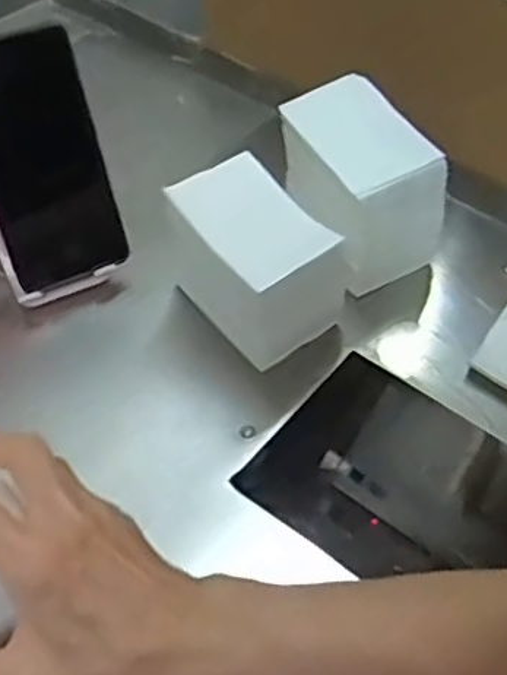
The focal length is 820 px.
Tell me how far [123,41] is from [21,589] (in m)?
0.605

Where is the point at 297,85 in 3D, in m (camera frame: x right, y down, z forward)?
(0.036, -0.209, 0.662)

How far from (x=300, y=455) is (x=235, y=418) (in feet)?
0.443

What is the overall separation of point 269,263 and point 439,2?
0.224m

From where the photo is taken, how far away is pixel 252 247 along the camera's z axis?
1.568 feet

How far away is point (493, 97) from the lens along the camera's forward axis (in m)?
0.549

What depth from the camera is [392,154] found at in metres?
0.513

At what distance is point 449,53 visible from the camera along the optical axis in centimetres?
55.3

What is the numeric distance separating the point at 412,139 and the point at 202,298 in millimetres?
177

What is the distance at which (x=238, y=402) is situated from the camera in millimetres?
518

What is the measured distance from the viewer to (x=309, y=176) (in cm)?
54.6

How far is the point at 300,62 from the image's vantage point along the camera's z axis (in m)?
0.636

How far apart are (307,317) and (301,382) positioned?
0.045m

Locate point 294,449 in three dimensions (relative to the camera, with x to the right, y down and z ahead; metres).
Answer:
(0.032, 0.083, 0.630)

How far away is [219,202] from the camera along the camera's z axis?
1.624 feet

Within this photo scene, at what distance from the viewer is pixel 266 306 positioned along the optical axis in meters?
0.537

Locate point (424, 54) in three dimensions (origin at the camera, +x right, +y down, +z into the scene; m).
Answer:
(0.122, -0.202, 0.566)
